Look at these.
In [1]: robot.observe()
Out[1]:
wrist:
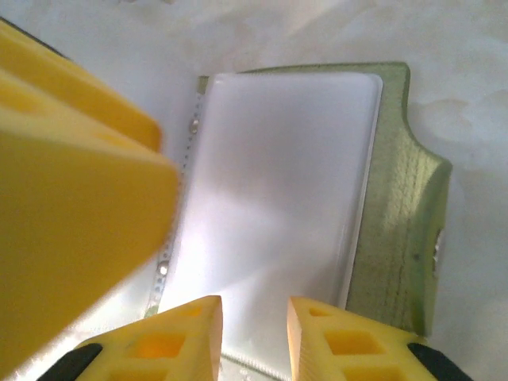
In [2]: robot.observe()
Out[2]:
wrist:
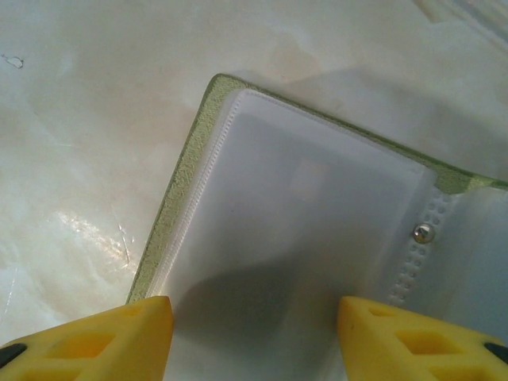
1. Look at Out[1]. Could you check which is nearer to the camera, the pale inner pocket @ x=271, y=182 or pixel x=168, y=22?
the pale inner pocket @ x=271, y=182
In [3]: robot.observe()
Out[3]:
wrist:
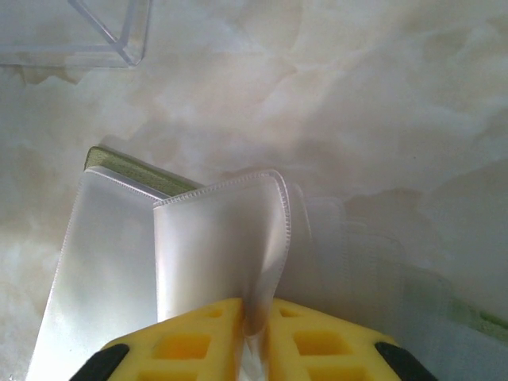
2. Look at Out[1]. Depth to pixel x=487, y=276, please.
92 mm
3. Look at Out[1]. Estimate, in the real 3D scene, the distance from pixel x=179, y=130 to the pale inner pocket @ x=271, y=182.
55 mm
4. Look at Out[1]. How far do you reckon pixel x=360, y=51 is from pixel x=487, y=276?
86 mm
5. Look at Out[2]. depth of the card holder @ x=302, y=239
98 mm
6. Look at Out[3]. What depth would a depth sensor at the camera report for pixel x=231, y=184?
100 mm
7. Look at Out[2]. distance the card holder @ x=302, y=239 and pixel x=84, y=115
81 mm
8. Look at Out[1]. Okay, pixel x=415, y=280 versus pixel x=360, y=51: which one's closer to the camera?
pixel x=415, y=280
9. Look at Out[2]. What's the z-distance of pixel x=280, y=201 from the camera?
98 mm
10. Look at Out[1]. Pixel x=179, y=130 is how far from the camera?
139 mm
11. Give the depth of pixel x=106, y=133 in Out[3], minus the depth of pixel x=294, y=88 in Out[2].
24 mm
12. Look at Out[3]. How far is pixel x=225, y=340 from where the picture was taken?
66 mm
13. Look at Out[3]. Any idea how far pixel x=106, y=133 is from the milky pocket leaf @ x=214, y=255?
67 mm
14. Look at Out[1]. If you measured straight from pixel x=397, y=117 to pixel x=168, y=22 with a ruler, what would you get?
116 mm
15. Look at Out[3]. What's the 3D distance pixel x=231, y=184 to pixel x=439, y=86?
63 mm
